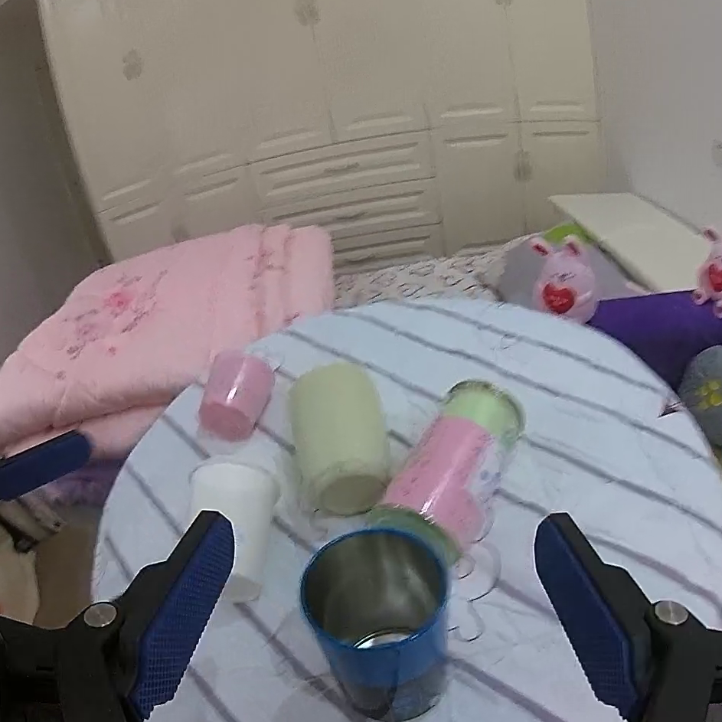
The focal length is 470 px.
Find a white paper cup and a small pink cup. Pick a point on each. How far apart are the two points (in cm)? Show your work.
White paper cup: pixel (243, 492), depth ~ 31.6 cm
Small pink cup: pixel (239, 378), depth ~ 43.7 cm
Offset in the image plane ~ 9.3 cm
Depth offset = 43.7 - 31.6 = 12.1 cm
Straight-line distance = sqrt(offset in the image plane**2 + depth offset**2) = sqrt(9.3**2 + 12.1**2) = 15.3 cm
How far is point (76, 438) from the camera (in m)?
0.186
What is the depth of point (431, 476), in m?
0.292
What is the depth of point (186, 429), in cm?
47.2
